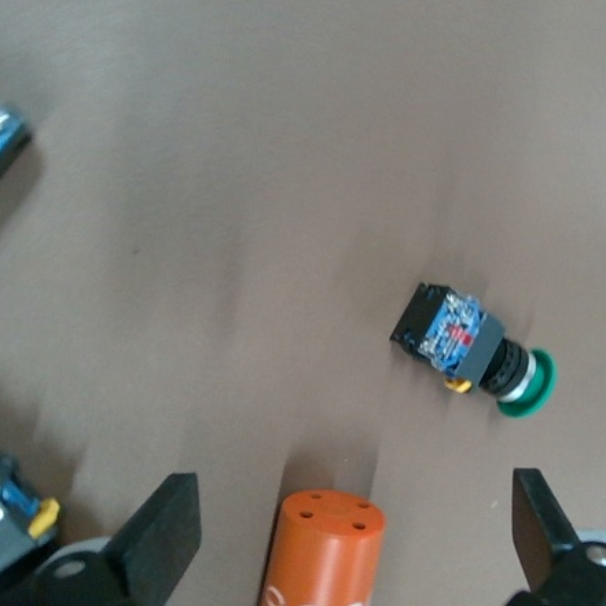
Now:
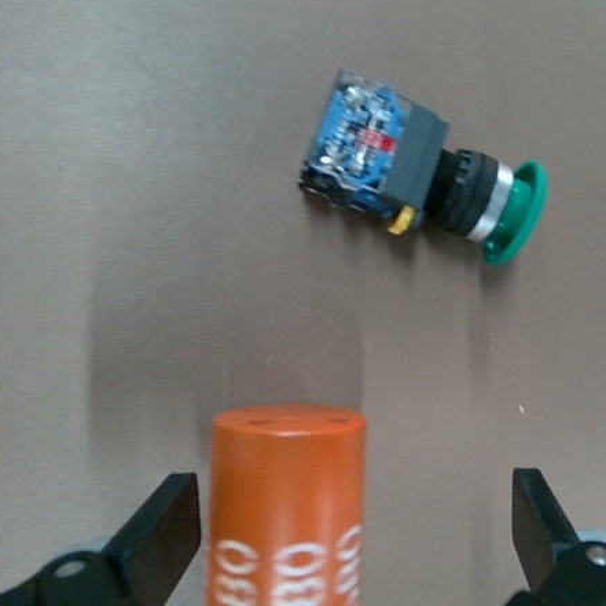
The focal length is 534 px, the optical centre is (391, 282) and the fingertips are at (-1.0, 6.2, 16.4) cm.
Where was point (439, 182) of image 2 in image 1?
[491, 365]
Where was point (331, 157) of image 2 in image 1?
[431, 346]
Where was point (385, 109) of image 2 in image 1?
[470, 316]
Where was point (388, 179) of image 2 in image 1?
[462, 363]
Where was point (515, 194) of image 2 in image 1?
[535, 378]
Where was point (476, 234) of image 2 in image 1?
[506, 399]
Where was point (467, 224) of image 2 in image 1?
[502, 392]
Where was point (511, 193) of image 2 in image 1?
[533, 377]
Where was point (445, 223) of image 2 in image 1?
[487, 389]
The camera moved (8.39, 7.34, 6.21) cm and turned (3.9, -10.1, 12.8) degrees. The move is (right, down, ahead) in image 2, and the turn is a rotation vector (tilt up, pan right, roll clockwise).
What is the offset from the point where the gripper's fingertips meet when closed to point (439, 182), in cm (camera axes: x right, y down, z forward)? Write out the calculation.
Match in image 1: (491, 365)
Lens distortion: small
With the camera's turn undone = (491, 365) rotated by (-3.9, 10.1, -12.8) degrees = (616, 371)
Shift in y = 371 - 182 = 189 px
Pixels from centre = 371 - 282 = 89 px
Depth = (focal length * move down - pixels from centre * move ahead) / shift = (534 * 7.34 - 89 * 6.21) / 189 = (3919.56 - 552.69) / 189 = 3366.87 / 189 = 17.8 cm
Right of the camera = (x - centre x) * depth / focal length = (439 - 391) * 17.8 / 534 = 1.6 cm
Down from the camera = (y - centre y) * depth / focal length = (182 - 282) * 17.8 / 534 = -3.3 cm
Offset = (right, down, depth) - fingertips = (1.6, -3.3, 17.8) - (-1.0, 6.2, 16.4) = (2.6, -9.5, 1.4) cm
Between the fingers? no
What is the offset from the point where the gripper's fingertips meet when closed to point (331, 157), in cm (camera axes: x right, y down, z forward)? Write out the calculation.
Match in image 1: (431, 346)
Lens distortion: small
With the camera's turn undone = (431, 346) rotated by (-3.9, 10.1, -12.8) degrees = (546, 364)
Shift in x = 546 - 331 = 215 px
Pixels from centre = 546 - 391 = 155 px
Depth = (focal length * move right - pixels from centre * move ahead) / shift = (534 * 8.39 - 155 * 6.21) / 215 = (4480.26 - 962.55) / 215 = 3517.71 / 215 = 16.4 cm
Right of the camera = (x - centre x) * depth / focal length = (331 - 391) * 16.4 / 534 = -1.8 cm
Down from the camera = (y - centre y) * depth / focal length = (157 - 282) * 16.4 / 534 = -3.8 cm
Offset = (right, down, depth) - fingertips = (-1.8, -3.8, 16.4) - (-1.0, 6.2, 16.4) = (-0.8, -10.0, 0.0) cm
Between the fingers? no
